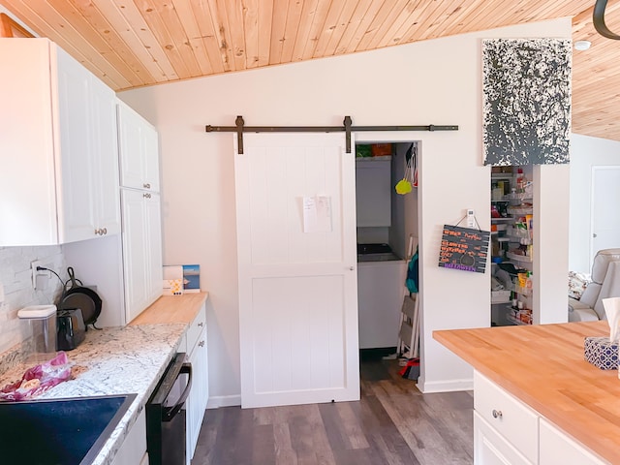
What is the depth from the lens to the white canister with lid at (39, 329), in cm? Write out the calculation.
Opposite edges: (37, 305), (37, 362)
Physical size parallel to the image plane ≈ 25.1 cm
Apparent size = 362 − 305 = 57 px
Focal length ≈ 410 px
Depth = focal length × physical size ÷ apparent size = 410 × 25.1 ÷ 57 = 180.5 cm
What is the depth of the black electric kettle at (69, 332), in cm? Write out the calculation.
Opposite edges: (70, 309), (70, 350)
Physical size parallel to the image plane ≈ 18.2 cm
Apparent size = 350 − 309 = 41 px
Depth = focal length × physical size ÷ apparent size = 410 × 18.2 ÷ 41 = 182.0 cm
